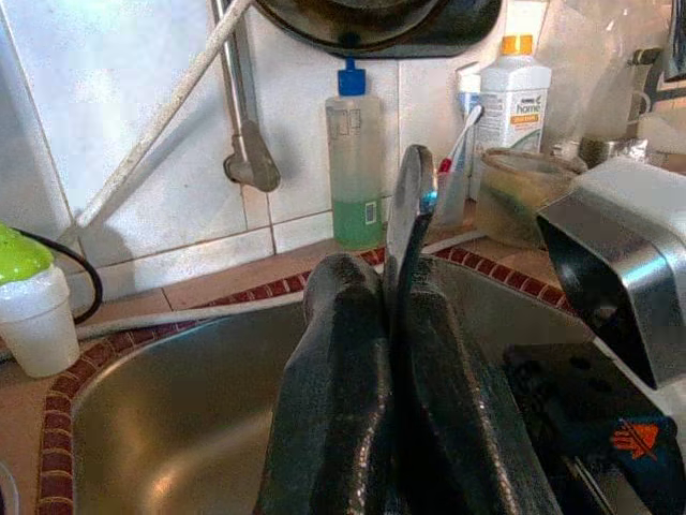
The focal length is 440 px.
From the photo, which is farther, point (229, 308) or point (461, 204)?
point (461, 204)

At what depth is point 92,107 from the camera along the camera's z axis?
1.231 feet

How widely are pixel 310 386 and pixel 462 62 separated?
2.014 feet

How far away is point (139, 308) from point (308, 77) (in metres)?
0.297

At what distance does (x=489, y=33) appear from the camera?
584 millimetres

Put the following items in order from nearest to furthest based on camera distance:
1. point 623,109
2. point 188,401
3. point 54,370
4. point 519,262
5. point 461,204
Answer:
point 54,370 < point 188,401 < point 519,262 < point 461,204 < point 623,109

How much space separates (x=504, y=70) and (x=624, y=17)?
0.175 m

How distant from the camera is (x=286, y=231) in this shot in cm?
51.6

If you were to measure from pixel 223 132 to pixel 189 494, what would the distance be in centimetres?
34.6

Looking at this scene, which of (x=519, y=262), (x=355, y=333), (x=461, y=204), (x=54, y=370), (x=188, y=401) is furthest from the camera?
(x=461, y=204)

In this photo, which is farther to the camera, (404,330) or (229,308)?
(229,308)

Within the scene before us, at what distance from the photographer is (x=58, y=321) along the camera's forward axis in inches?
12.64

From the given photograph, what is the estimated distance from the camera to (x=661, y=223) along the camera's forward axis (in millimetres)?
97

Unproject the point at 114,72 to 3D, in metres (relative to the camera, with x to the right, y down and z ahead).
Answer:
(-0.202, -0.161, 0.376)

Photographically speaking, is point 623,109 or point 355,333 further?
point 623,109

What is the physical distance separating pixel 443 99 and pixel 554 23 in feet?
0.683

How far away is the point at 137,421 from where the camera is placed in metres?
0.363

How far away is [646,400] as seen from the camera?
0.119 metres

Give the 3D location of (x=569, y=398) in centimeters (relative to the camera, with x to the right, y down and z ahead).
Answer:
(6.6, 4.2, 12.6)

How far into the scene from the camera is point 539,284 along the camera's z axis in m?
0.422

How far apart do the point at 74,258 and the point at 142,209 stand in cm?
7.5

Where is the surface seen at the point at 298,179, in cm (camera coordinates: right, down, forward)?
(-5.5, -9.0, 50.4)

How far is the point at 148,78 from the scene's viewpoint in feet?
1.282
